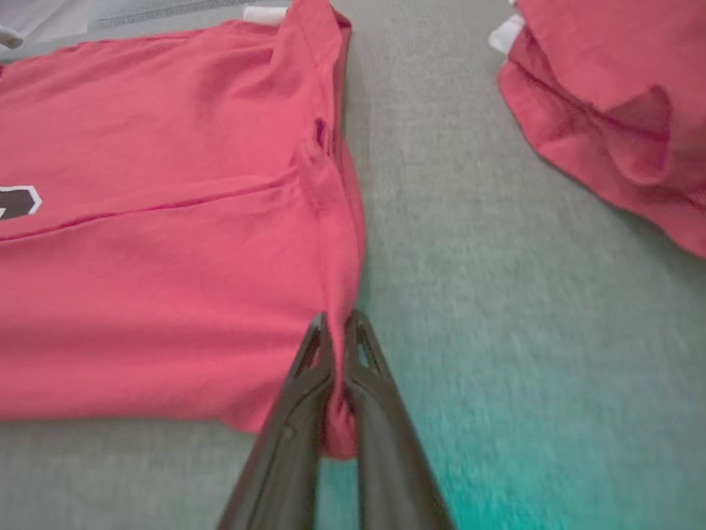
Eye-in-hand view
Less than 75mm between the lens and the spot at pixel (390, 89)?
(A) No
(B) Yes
A
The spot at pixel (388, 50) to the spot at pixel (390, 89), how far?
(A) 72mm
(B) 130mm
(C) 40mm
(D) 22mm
C
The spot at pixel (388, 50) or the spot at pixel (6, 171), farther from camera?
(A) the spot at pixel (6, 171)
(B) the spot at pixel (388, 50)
B
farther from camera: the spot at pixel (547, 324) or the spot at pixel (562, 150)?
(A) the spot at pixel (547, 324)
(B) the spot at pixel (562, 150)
B
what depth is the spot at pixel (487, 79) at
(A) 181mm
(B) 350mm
A
